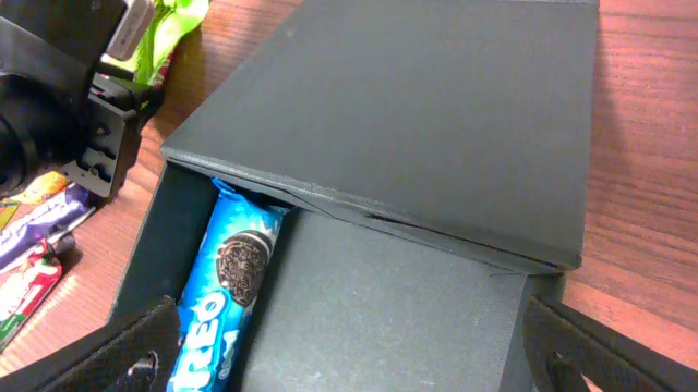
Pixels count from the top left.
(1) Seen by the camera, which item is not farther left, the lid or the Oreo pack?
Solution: The lid.
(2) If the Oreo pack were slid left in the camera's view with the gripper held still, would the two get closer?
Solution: No.
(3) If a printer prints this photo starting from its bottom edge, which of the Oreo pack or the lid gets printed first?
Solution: The Oreo pack.
